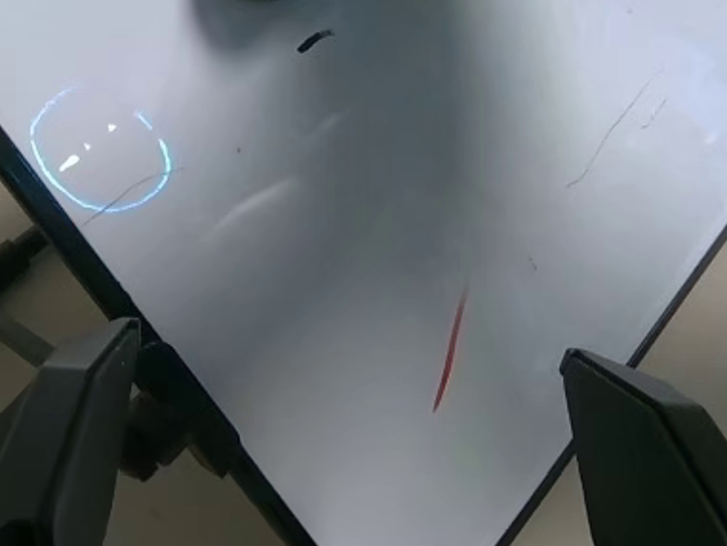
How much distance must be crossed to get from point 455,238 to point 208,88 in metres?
0.074

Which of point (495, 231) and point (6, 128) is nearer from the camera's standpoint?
point (6, 128)

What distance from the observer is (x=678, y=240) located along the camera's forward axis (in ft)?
0.833

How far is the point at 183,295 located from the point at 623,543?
8.4cm

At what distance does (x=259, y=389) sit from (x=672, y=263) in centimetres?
15.9

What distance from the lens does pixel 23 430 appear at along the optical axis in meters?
0.082

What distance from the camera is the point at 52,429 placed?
8.3cm

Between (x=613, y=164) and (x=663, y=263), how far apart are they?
1.62 inches

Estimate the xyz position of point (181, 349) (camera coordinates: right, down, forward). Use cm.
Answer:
(-3.4, 1.4, 13.8)

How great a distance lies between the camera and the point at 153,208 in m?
0.134

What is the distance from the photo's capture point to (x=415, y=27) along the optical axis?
175 mm

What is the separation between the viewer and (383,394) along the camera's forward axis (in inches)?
6.80

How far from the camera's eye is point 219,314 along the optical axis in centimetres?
14.4

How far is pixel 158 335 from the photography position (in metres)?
0.135

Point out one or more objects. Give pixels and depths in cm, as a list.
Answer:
- glossy whiteboard [444, 151]: 18.4 cm

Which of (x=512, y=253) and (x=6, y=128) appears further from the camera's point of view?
(x=512, y=253)

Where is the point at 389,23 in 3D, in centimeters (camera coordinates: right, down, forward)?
(0.5, -5.4, 17.0)
